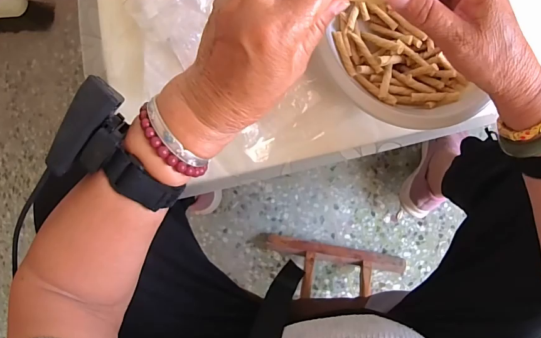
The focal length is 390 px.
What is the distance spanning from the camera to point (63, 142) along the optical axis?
0.788 feet

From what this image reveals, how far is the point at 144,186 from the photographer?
0.251 meters

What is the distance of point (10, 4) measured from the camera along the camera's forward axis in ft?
2.145

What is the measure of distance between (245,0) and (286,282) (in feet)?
1.264

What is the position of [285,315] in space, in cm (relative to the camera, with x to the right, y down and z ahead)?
(1.3, 16.0, 39.8)

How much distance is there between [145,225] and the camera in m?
0.279

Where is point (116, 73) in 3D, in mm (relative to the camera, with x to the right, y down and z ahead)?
(-163, -95, 373)

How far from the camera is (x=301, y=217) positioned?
0.827 meters

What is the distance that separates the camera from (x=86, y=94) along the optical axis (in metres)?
0.237

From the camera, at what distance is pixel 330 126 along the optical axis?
37.1cm

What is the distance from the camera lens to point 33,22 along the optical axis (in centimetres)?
76.9

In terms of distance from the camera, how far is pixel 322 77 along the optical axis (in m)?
0.362

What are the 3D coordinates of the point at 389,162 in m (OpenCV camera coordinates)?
(0.258, -0.012, 0.810)

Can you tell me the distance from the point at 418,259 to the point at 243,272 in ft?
1.322
